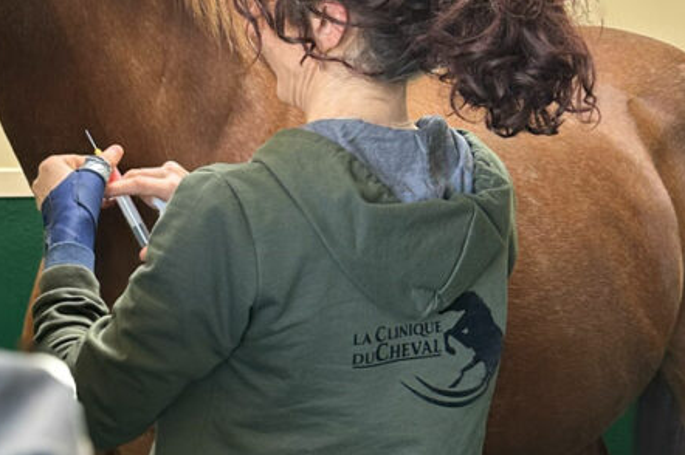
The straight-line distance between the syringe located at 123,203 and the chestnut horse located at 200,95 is 0.29 metres.
